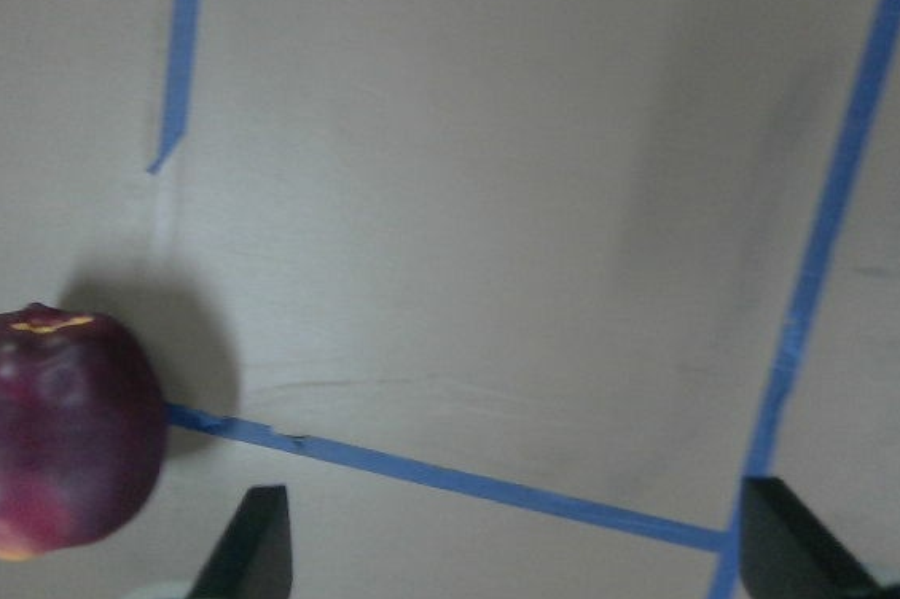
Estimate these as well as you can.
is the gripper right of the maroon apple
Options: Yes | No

Yes

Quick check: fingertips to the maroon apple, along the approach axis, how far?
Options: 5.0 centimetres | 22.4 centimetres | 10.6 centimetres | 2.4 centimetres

10.6 centimetres

